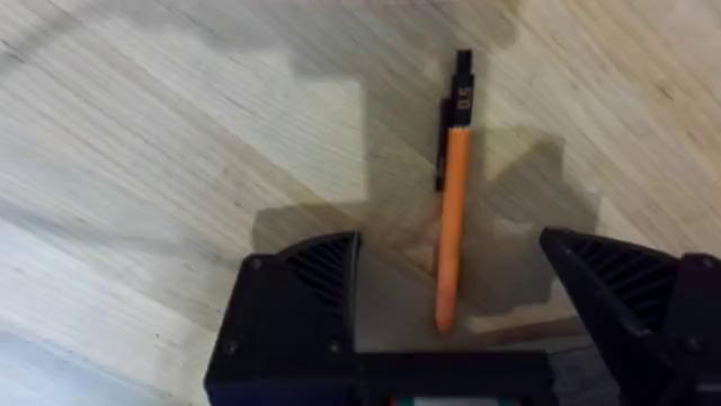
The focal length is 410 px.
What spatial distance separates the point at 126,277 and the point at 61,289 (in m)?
0.03

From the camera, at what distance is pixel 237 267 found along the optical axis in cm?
20.2

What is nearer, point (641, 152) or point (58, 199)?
point (58, 199)

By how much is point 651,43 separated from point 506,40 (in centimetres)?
7.3

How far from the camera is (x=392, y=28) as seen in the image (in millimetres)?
176

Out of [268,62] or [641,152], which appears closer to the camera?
[268,62]

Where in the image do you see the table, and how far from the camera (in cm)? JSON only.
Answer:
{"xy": [169, 146], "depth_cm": 17.9}

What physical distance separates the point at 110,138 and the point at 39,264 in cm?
7.0

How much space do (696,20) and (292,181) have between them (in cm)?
20.5

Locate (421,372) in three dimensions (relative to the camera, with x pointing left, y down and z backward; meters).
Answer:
(-0.017, 0.044, -0.110)

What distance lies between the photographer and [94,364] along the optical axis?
20.9 centimetres

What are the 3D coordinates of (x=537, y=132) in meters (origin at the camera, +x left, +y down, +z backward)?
(-0.088, -0.036, -0.201)

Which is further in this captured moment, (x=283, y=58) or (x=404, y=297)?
(x=404, y=297)

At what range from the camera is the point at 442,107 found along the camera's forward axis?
0.19 meters

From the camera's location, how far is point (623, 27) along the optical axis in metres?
0.19

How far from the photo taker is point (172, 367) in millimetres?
215

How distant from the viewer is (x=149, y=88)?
170mm

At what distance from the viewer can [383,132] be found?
190 mm
